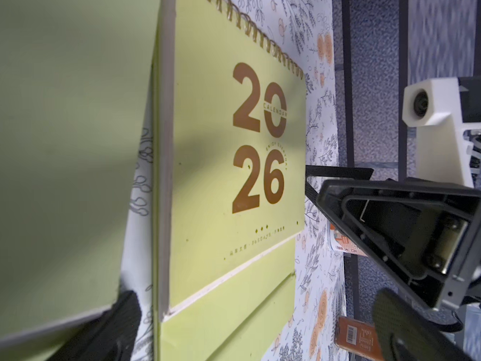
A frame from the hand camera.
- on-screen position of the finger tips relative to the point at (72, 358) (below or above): above
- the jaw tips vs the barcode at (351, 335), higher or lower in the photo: higher
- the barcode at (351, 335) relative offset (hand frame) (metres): 0.16 to the right / 0.32 down / 0.16 forward
